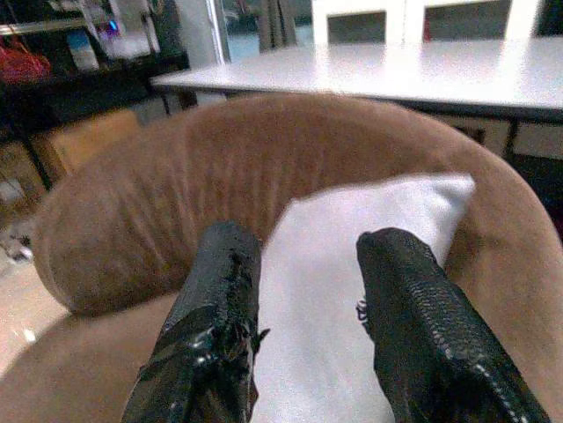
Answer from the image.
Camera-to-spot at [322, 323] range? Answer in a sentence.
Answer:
The range from the camera to the spot at [322, 323] is 0.298 m.
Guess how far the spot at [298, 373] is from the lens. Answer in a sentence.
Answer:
The spot at [298, 373] sits 0.290 m from the camera.
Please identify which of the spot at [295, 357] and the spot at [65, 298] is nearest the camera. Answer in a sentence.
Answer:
In the comparison between the spot at [295, 357] and the spot at [65, 298], the closer to the camera is the spot at [295, 357].
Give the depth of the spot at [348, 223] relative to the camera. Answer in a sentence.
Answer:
The z-distance from the camera to the spot at [348, 223] is 0.342 m.
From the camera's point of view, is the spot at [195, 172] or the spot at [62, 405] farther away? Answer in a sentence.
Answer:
Between the spot at [195, 172] and the spot at [62, 405], the one that lies farther from the camera is the spot at [195, 172].
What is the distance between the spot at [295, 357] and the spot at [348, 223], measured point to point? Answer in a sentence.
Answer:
The estimated distance from the spot at [348, 223] to the spot at [295, 357] is 0.129 m.
